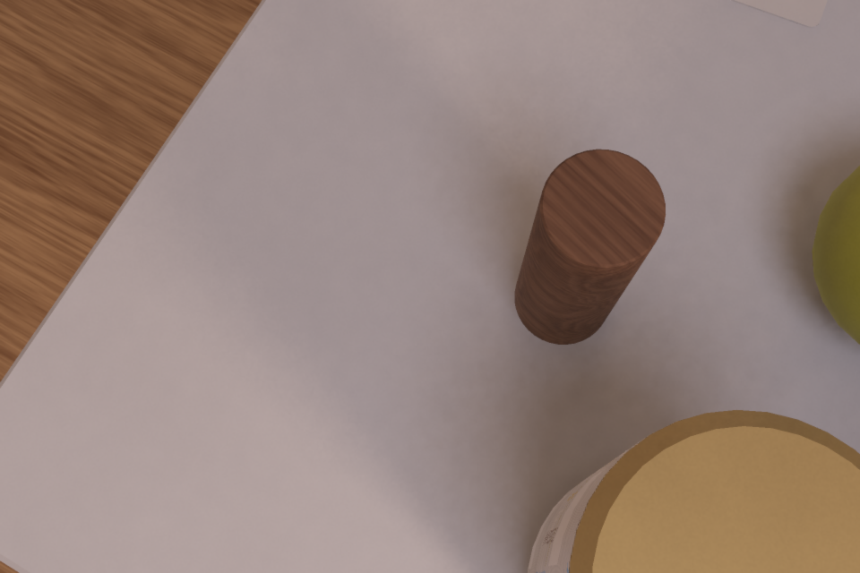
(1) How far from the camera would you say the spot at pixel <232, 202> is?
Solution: 35.4 cm
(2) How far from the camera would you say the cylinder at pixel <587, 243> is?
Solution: 25.9 cm
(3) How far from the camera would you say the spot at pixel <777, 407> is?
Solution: 33.6 cm
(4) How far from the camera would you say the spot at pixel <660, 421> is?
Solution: 33.5 cm
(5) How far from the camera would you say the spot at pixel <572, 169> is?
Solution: 26.4 cm
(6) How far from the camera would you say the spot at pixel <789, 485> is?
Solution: 22.1 cm
